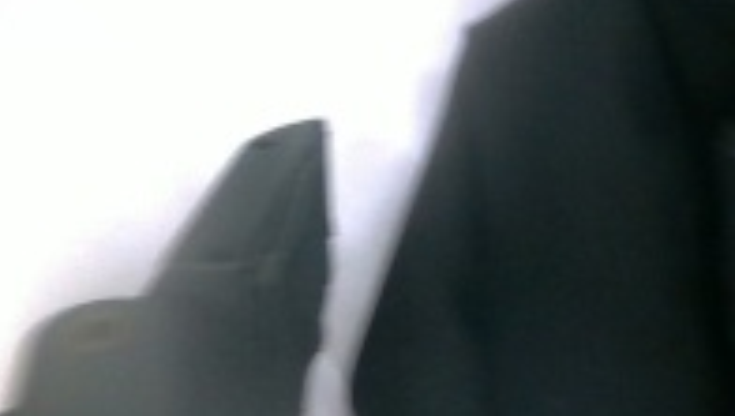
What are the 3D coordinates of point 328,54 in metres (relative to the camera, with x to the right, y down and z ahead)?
(-0.006, -0.024, 0.129)

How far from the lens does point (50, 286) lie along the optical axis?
0.387 feet

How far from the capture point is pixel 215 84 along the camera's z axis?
0.13 metres

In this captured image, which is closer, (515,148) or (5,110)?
(515,148)

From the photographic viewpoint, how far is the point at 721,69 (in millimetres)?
101

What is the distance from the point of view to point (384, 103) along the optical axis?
11.3 centimetres

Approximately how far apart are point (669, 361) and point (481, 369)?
20mm

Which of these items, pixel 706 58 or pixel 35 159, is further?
pixel 35 159

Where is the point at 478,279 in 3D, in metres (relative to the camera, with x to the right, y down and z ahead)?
(0.013, 0.008, 0.093)

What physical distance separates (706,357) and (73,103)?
9.7 cm

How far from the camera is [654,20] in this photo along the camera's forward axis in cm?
10.6

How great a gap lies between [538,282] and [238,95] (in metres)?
0.06

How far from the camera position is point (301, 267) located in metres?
0.08

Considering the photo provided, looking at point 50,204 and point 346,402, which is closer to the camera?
point 346,402

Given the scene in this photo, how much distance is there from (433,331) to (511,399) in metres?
0.01

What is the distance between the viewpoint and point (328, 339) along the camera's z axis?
0.09 metres

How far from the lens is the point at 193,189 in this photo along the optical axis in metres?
0.12

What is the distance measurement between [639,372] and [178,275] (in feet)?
0.16

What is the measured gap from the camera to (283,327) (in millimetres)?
73

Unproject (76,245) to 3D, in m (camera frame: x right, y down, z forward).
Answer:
(-0.040, 0.005, 0.120)
